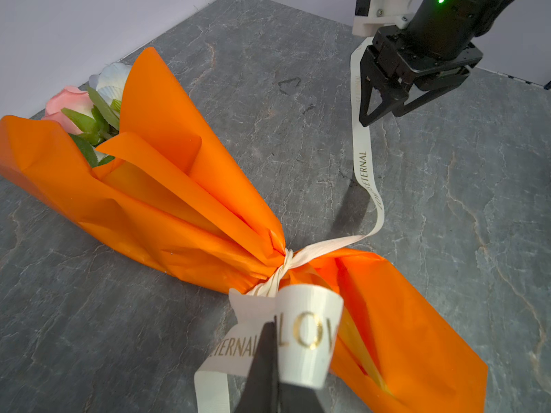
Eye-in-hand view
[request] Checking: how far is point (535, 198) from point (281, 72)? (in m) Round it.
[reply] 0.40 m
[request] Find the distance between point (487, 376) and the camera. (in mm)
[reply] 209 mm
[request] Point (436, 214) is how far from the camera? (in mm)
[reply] 283 mm
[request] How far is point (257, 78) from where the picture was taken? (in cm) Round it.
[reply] 40 cm
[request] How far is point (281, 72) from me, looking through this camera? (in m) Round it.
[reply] 0.41 m
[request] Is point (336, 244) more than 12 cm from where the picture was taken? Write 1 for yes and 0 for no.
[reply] 1
